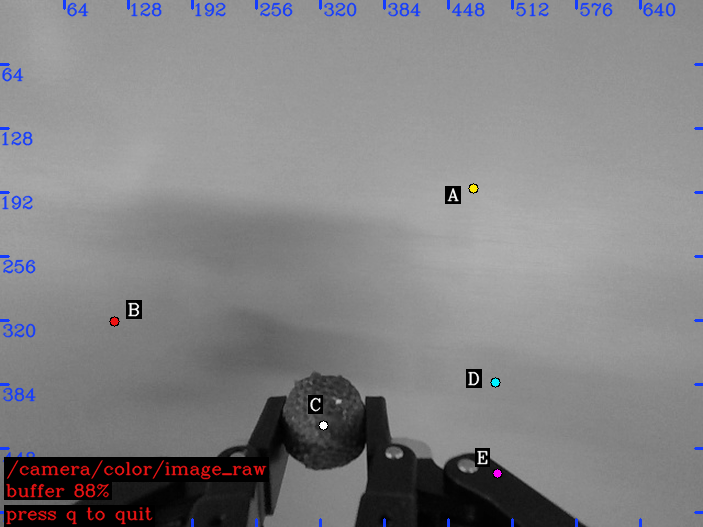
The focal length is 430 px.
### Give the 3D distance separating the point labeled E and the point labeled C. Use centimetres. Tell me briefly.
Straight line: 5.7 cm.

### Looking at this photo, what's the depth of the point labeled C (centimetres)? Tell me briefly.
14.0 cm or so.

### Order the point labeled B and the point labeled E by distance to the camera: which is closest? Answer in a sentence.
That's the point labeled E.

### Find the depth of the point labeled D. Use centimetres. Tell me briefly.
Estimated at 26.7 cm.

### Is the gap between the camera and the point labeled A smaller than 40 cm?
Yes

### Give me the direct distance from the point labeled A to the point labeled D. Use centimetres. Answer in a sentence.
It's about 12.2 cm.

